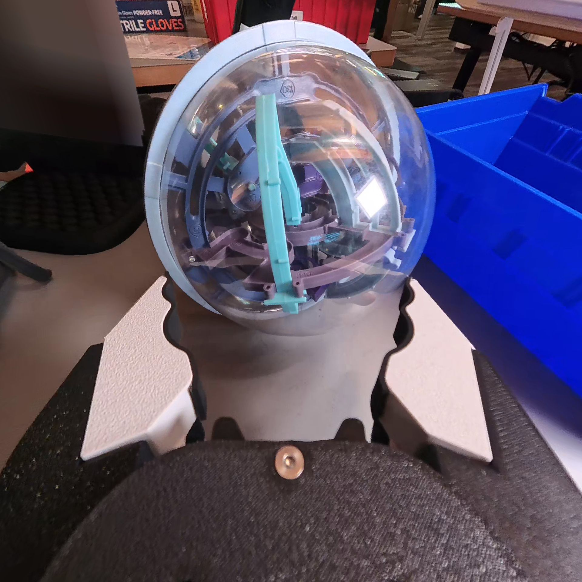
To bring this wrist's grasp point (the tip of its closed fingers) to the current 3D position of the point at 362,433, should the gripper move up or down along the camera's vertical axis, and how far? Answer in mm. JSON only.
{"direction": "down", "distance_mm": 48}

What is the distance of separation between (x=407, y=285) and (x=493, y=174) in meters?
0.12

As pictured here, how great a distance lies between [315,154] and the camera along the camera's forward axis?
102mm

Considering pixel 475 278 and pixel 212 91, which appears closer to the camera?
pixel 212 91

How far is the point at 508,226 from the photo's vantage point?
0.17 meters

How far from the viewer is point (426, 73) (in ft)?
9.71

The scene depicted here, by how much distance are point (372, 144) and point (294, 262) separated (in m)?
0.06

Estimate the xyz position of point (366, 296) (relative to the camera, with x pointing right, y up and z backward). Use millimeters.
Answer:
(37, -3, -121)

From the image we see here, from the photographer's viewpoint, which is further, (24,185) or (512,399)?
(24,185)

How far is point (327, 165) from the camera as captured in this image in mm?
103

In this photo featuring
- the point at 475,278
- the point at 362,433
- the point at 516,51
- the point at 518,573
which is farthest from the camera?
the point at 516,51

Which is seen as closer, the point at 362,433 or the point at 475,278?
the point at 362,433

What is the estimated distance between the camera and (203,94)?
107 mm

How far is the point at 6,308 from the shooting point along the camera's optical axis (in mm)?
213

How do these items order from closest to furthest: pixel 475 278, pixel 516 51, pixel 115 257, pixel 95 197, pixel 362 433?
pixel 362 433 < pixel 475 278 < pixel 115 257 < pixel 95 197 < pixel 516 51

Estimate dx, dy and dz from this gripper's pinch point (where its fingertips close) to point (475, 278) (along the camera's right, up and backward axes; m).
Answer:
(0.160, -0.003, -0.059)

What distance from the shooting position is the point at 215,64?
0.11 m

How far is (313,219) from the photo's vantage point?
10.8 cm

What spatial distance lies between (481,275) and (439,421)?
0.20m

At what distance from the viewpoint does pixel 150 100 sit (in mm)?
301

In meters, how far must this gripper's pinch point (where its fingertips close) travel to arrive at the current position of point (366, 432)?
0.12

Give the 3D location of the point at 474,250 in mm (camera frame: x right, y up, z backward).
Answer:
(152, 33, -202)

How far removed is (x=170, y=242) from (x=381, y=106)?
0.382 feet

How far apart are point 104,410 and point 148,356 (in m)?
0.02

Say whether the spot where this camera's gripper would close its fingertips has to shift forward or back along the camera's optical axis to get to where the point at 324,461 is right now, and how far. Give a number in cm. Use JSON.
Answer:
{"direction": "back", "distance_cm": 10.3}

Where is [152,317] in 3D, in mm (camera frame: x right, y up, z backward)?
(-53, -10, -93)

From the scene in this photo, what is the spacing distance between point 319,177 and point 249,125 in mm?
38
